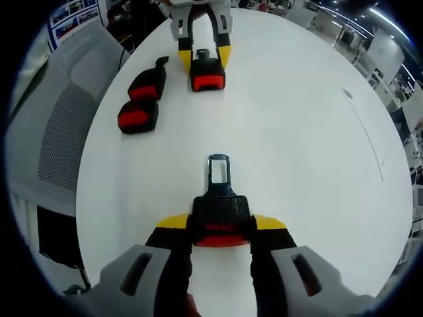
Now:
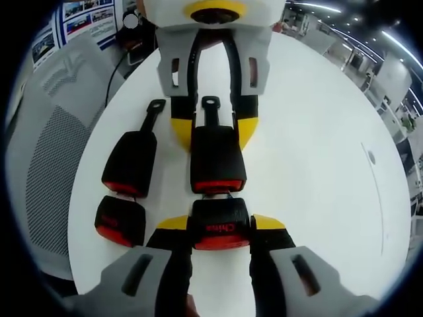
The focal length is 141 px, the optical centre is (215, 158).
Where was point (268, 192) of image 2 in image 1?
[242, 93]
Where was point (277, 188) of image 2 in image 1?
[250, 92]
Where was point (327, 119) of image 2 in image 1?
[294, 64]
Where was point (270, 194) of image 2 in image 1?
[245, 94]
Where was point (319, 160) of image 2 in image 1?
[285, 83]
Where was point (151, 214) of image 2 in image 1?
[161, 112]
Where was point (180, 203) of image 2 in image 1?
[181, 102]
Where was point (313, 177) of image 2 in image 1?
[280, 90]
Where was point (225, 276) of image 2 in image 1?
[219, 142]
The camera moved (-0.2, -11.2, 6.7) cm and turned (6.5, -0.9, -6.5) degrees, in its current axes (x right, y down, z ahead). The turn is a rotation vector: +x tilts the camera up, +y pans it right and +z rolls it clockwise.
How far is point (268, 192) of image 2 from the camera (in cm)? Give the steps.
Same point in image 1: (242, 93)
Lens distortion: too large to triangulate
Estimated depth ≈ 14.7 cm
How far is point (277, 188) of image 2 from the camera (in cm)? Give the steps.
Same point in image 1: (250, 92)
Lens distortion: too large to triangulate
Estimated depth ≈ 15.0 cm
